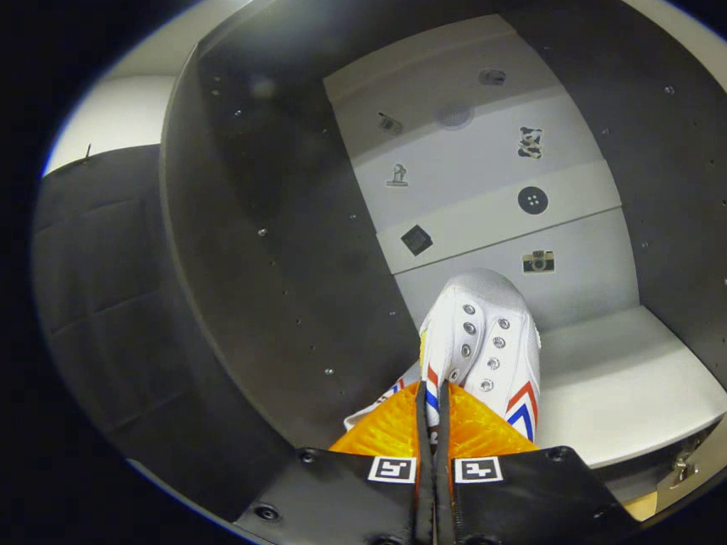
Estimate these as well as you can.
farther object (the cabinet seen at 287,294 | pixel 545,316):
pixel 545,316
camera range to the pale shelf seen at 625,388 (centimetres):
14
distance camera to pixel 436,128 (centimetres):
32
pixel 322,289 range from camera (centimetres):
27
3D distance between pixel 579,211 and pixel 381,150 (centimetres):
29
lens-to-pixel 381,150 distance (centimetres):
36
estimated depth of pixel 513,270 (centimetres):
31
